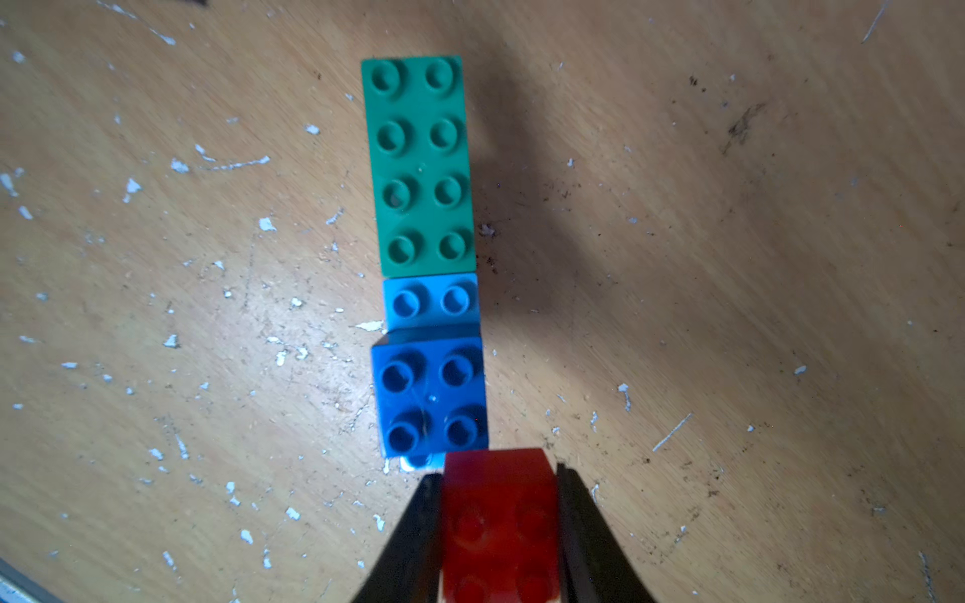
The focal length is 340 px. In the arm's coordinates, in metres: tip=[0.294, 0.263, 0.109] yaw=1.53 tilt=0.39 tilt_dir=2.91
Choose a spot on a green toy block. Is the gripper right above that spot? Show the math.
Green toy block: pixel (413, 89)
Going straight down, the gripper lands at: (487, 492)
Gap right in the image ~ -0.023 m
Gap up in the image ~ 0.111 m
Image right, in the arm's axes = (cos(yaw), sin(yaw)) = (cos(1.53), sin(1.53)) = (0.041, 0.999)
Image up, in the arm's axes = (-sin(yaw), cos(yaw)) = (-0.999, 0.041)
Move = gap right * image right + gap up * image up = -0.023 * (0.041, 0.999) + 0.111 * (-0.999, 0.041) = (-0.112, -0.018) m
Goal = tip + move = (0.294, 0.263) + (-0.112, -0.018) = (0.182, 0.245) m
Length of the move = sqrt((-0.112)**2 + (-0.018)**2) = 0.113 m
Lined up (within 0.02 m)? 0.113 >= 0.02, so no
